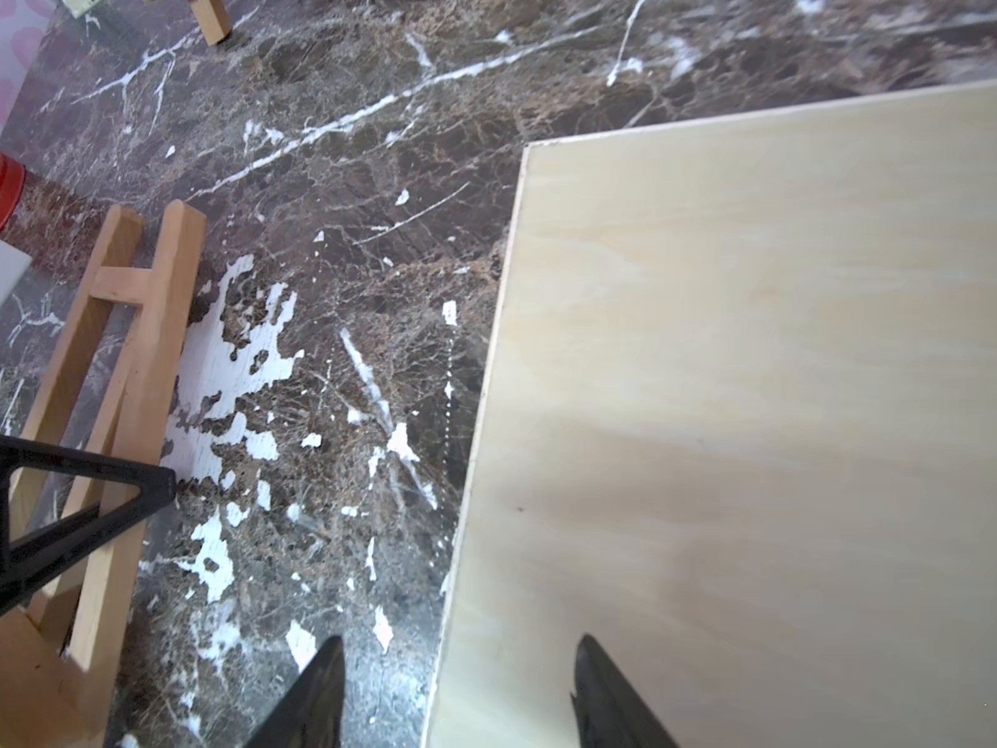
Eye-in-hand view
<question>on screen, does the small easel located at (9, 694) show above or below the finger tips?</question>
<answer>below</answer>
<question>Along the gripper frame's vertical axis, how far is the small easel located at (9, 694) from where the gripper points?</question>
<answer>down 8.6 cm</answer>
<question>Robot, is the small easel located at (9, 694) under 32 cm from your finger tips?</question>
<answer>yes</answer>
